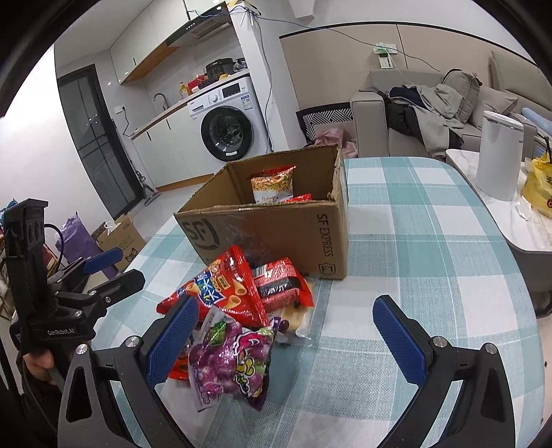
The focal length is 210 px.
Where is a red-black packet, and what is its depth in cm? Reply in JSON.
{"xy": [279, 285], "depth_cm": 20.6}
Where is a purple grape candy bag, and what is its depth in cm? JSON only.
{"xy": [230, 358], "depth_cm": 14.3}
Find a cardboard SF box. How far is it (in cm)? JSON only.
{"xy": [276, 227], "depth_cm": 21.1}
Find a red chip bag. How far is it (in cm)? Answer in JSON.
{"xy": [221, 286], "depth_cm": 19.5}
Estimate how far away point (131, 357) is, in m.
0.051
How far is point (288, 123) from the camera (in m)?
2.032
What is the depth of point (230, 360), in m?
0.142
